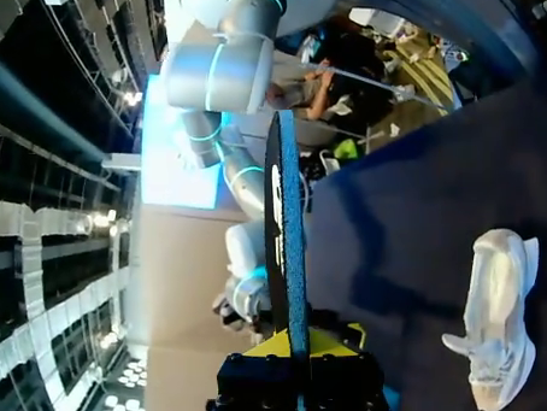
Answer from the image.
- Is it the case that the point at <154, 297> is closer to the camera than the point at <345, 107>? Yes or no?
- No.
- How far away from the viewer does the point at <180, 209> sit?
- Around 231 cm.
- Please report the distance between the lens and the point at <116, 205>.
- 582 cm.
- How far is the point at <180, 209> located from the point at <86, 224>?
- Around 428 cm, point to point.
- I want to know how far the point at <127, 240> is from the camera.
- Somewhere near 574 cm.
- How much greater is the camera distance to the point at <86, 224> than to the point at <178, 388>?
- It's 279 cm farther away.
